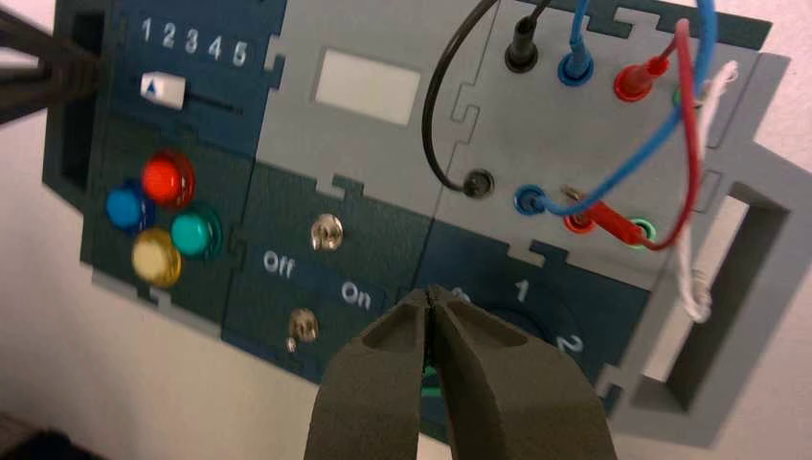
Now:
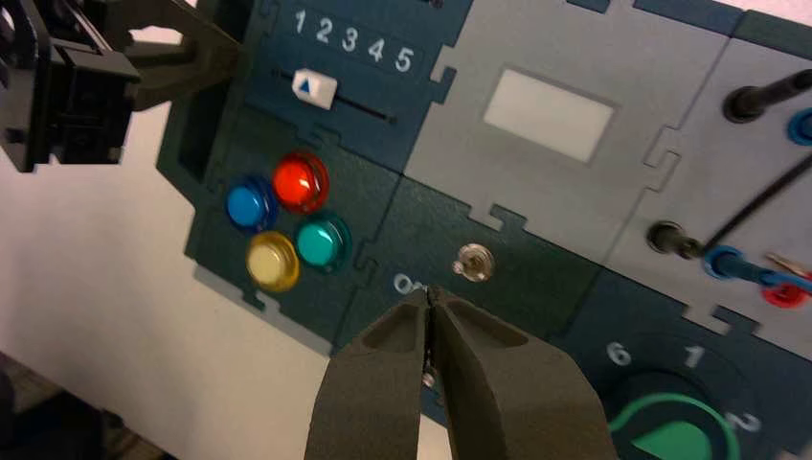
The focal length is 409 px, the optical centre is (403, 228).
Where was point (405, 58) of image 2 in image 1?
[241, 52]
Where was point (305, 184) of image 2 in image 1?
[174, 180]
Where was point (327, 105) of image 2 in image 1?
[178, 104]
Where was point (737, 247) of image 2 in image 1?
[538, 185]
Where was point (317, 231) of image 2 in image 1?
[190, 222]
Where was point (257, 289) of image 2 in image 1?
[149, 285]
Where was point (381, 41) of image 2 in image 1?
[219, 38]
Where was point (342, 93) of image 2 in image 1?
[192, 91]
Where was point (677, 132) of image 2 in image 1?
[473, 88]
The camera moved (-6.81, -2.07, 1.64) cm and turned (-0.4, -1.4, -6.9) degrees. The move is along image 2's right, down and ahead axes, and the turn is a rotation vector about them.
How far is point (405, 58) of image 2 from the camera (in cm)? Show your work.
In image 1: (241, 52)
Lens distortion: small
With the camera's turn undone = (241, 52) rotated by (0.4, 1.4, 6.9) degrees = (274, 33)
Disparity in x = 274 - 405 = -131 px
Pixels from centre = 274 - 403 = -129 px
Depth = (focal length × move right - pixels from centre × move ahead) / disparity = (409 × (-6.81) - (-129) × 1.64) / (-131) = (-2785.29 - (-211.56)) / (-131) = -2573.73 / (-131) = 19.6 cm
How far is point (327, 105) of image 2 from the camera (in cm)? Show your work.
In image 1: (178, 104)
Lens distortion: small
With the camera's turn undone = (178, 104) rotated by (0.4, 1.4, 6.9) degrees = (207, 77)
Disparity in x = 207 - 327 = -120 px
Pixels from centre = 207 - 403 = -196 px
Depth = (focal length × move right - pixels from centre × move ahead) / disparity = (409 × (-6.81) - (-196) × 1.64) / (-120) = (-2785.29 - (-321.44)) / (-120) = -2463.85 / (-120) = 20.5 cm
